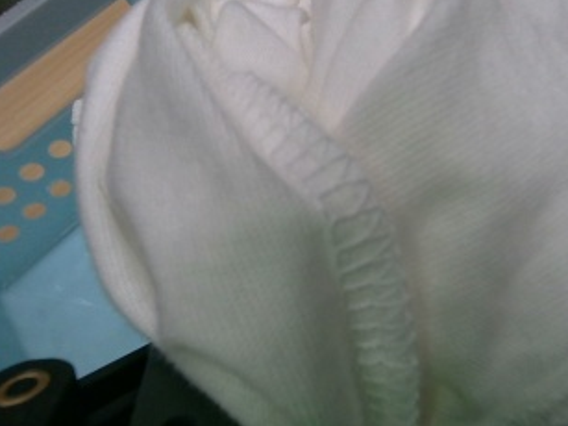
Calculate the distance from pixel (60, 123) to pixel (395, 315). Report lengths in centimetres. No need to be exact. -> 17 centimetres
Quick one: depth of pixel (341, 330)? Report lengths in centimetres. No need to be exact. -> 6 centimetres
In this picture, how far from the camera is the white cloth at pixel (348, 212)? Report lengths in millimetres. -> 53 millimetres
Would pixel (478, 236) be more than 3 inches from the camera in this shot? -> No
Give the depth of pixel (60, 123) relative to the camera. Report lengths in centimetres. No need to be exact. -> 18 centimetres
